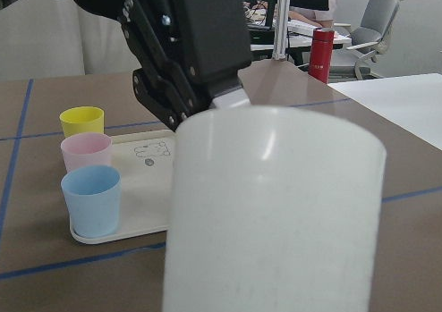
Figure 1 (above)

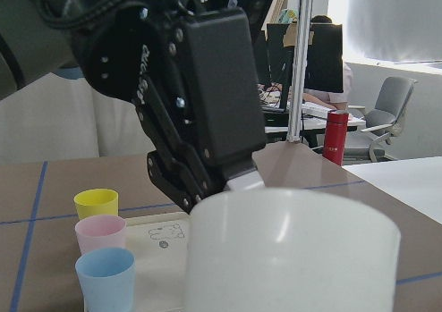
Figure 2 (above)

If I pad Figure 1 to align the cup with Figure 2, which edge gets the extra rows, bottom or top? Top.
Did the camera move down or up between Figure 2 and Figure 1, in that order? Down.
